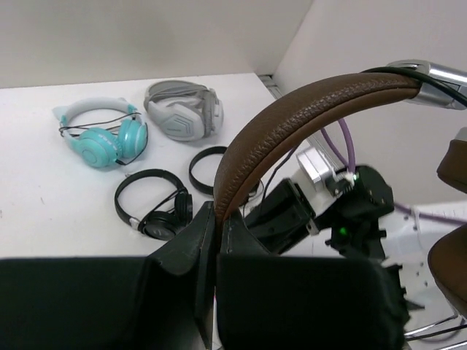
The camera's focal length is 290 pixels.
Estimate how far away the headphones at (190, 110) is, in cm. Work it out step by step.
Actual size ≈ 18.5 cm
Edges: (147, 110), (222, 110)
Size in pixels = 222 − 147 = 75 px
Depth = focal length × actual size / size in pixels = 290 × 18.5 / 75 = 71.5 cm
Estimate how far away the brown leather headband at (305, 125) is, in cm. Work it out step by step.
Actual size ≈ 8.0 cm
Edges: (213, 191), (380, 73)
Size in pixels = √((380 − 213)² + (191 − 73)²) = 204 px
Depth = focal length × actual size / size in pixels = 290 × 8.0 / 204 = 11.4 cm
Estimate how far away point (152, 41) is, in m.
0.73
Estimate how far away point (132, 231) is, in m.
0.56
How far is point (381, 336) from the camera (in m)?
0.03
